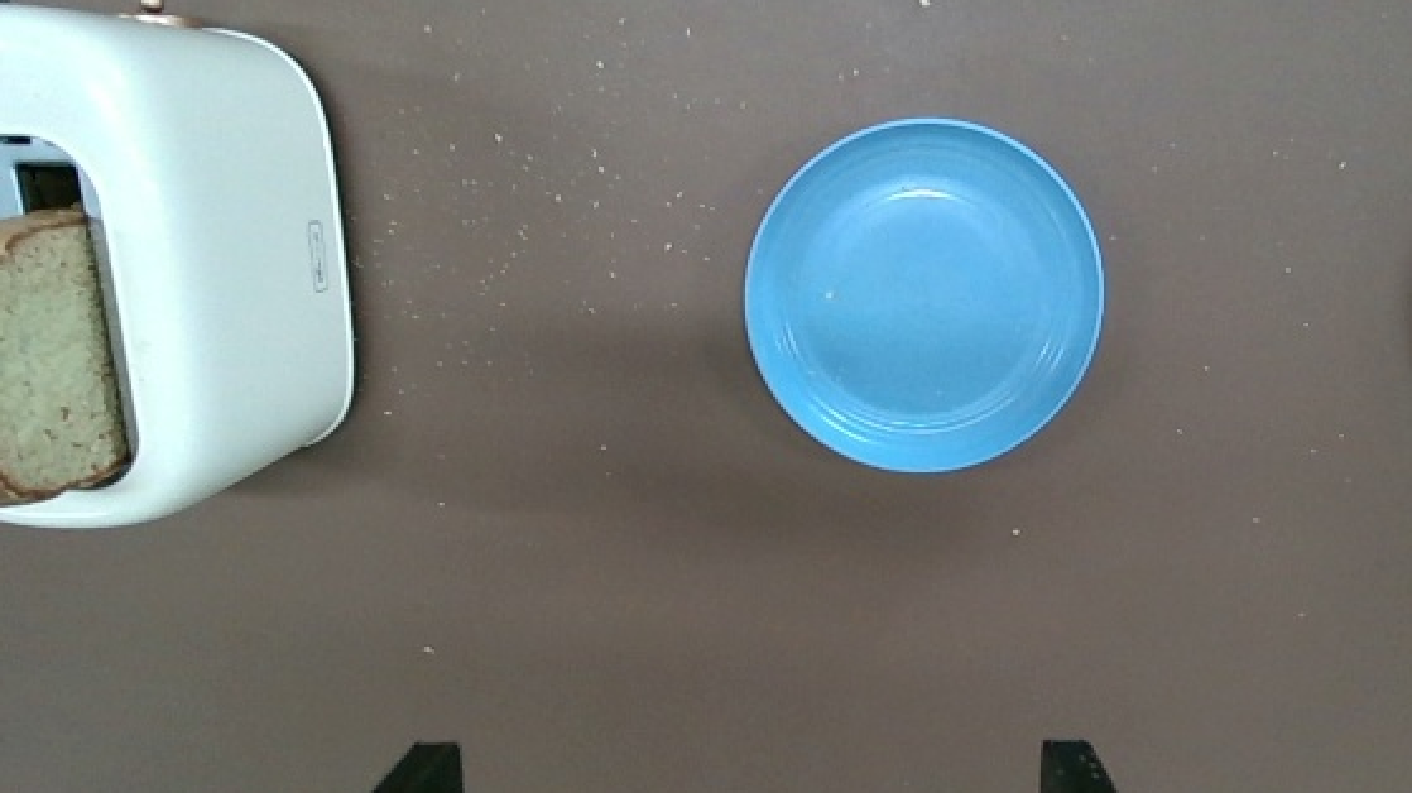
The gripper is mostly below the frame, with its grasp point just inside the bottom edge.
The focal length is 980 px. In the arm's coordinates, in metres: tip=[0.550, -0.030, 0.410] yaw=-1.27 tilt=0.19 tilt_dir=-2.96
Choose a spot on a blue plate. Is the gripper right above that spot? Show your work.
Blue plate: at (923, 268)
Going straight down, the gripper lands at: (815, 303)
Error right in the picture ~ 0.061 m
Error up in the picture ~ 0.019 m
Picture right, in the arm's axes = (cos(yaw), sin(yaw)) = (cos(-1.27), sin(-1.27)) = (0.296, -0.955)
Picture up, in the arm's axes = (-sin(yaw), cos(yaw)) = (0.955, 0.296)
Move = error right * picture right + error up * picture up = 0.061 * (0.296, -0.955) + 0.019 * (0.955, 0.296) = (0.036, -0.053) m
New position = tip + move = (0.550, -0.030) + (0.036, -0.053) = (0.586, -0.083) m
Length of the move = sqrt(0.036**2 + (-0.053)**2) = 0.064 m
Lined up (within 0.02 m)? 0.064 >= 0.02, so no
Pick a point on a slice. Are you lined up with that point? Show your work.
Slice: at (64, 443)
Going straight down, the gripper lands at: (815, 303)
Error right in the picture ~ -0.300 m
Error up in the picture ~ -0.018 m
Picture right, in the arm's axes = (cos(yaw), sin(yaw)) = (cos(-1.27), sin(-1.27)) = (0.296, -0.955)
Picture up, in the arm's axes = (-sin(yaw), cos(yaw)) = (0.955, 0.296)
Move = error right * picture right + error up * picture up = -0.300 * (0.296, -0.955) + (-0.018) * (0.955, 0.296) = (-0.106, 0.281) m
New position = tip + move = (0.550, -0.030) + (-0.106, 0.281) = (0.444, 0.251) m
Length of the move = sqrt((-0.106)**2 + 0.281**2) = 0.300 m
Lined up (within 0.02 m)? 0.300 >= 0.02, so no
